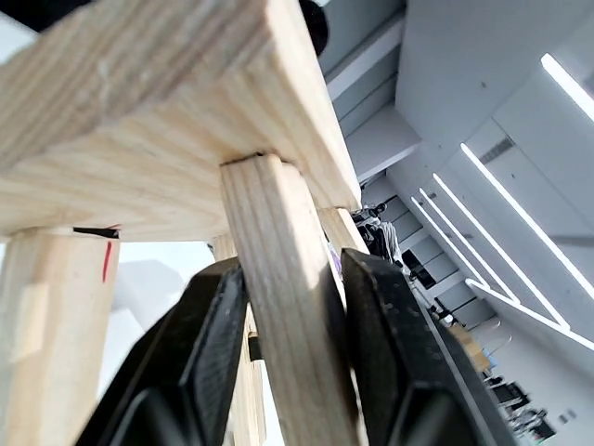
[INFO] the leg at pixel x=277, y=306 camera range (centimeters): 7.9
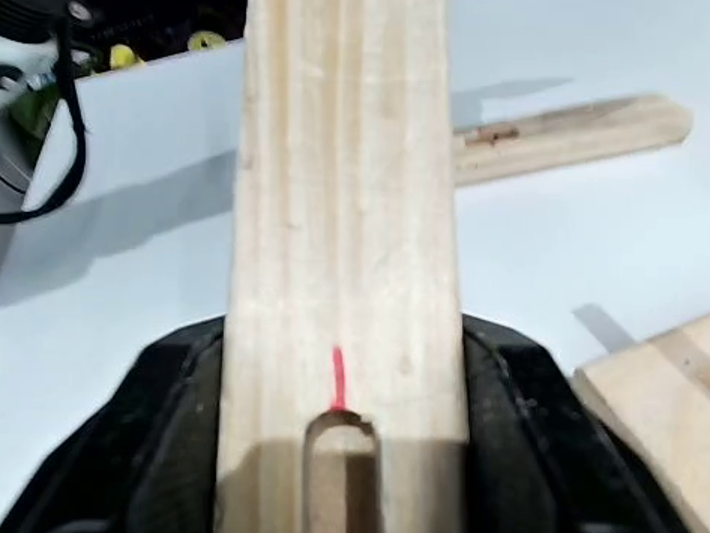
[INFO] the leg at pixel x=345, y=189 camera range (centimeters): 9.0
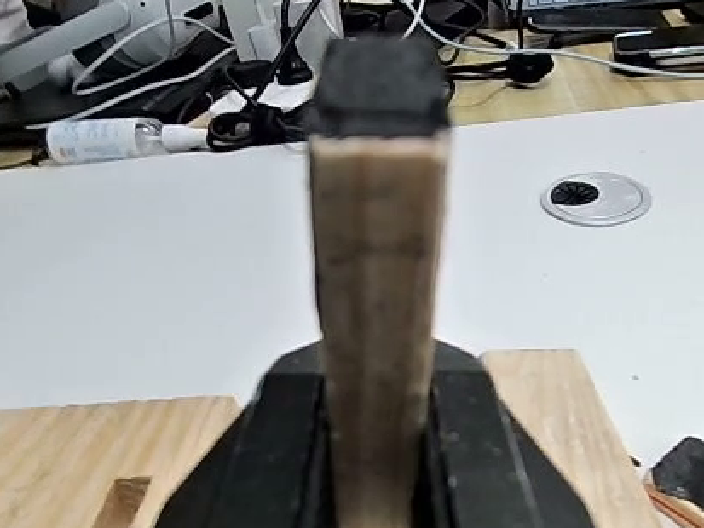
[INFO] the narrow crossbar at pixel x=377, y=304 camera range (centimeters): 5.6
